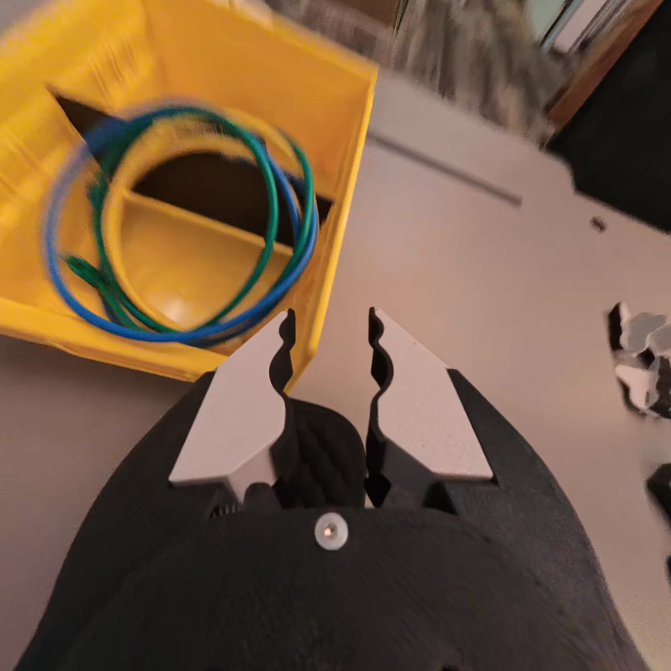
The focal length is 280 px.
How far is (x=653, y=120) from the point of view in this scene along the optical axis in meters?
0.563

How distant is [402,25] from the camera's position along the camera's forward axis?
7.037 ft

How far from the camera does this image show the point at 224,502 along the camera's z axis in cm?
6.2

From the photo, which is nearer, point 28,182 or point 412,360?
point 412,360

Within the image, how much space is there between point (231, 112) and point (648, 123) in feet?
2.661

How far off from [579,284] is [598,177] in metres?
0.445

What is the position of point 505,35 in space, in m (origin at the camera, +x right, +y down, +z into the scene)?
(1.598, -2.823, 2.652)

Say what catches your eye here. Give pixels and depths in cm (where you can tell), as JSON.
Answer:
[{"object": "yellow plastic bin", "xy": [355, 153], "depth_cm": 20.9}, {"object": "cords", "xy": [290, 232]}]

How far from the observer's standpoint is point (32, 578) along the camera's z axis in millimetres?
163

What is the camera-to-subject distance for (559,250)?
16.71 inches

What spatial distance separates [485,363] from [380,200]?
232mm

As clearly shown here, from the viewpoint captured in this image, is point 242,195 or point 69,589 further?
point 242,195

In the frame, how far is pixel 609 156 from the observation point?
61.1cm

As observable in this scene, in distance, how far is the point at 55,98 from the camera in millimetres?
187

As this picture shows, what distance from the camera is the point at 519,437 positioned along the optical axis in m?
0.072

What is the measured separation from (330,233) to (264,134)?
0.097m

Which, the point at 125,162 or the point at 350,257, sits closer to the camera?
the point at 125,162

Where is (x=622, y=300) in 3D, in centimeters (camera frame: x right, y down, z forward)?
(47.2, -5.8, 46.4)
